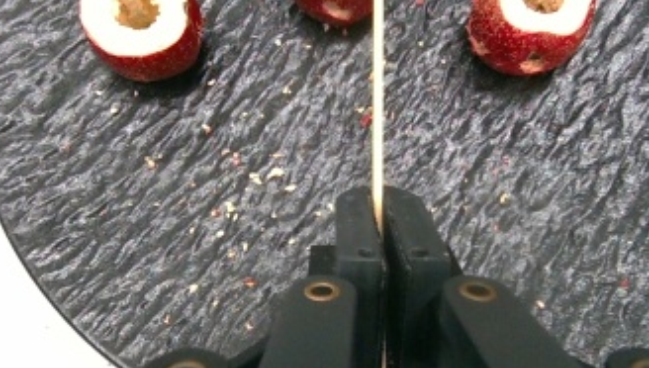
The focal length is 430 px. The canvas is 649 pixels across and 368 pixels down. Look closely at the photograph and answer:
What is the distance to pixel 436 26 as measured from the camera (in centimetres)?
12.8

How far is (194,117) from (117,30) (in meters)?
0.03

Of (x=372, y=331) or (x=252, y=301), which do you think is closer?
(x=372, y=331)

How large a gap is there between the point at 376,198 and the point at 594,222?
5.8cm

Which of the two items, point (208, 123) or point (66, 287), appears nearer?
point (66, 287)

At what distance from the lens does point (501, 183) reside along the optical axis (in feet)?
0.38

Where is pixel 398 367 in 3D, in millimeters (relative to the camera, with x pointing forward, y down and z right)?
(78, 34, 14)

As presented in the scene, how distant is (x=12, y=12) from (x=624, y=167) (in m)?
0.17

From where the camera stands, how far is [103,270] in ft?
0.34

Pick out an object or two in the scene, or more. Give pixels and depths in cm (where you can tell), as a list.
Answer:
- thin wooden skewer (376, 80)
- dark round plate (157, 206): 11.3 cm

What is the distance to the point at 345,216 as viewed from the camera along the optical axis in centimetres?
9.1

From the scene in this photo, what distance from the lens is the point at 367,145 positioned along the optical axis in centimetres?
12.0

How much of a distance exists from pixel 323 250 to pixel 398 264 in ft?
0.06

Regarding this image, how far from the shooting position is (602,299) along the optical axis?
10.0 cm

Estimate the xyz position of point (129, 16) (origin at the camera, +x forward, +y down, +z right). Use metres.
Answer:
(0.114, -0.044, -0.051)

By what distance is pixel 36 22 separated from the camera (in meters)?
0.12

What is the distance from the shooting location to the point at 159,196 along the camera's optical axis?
11.4 centimetres

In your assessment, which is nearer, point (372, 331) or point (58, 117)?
point (372, 331)
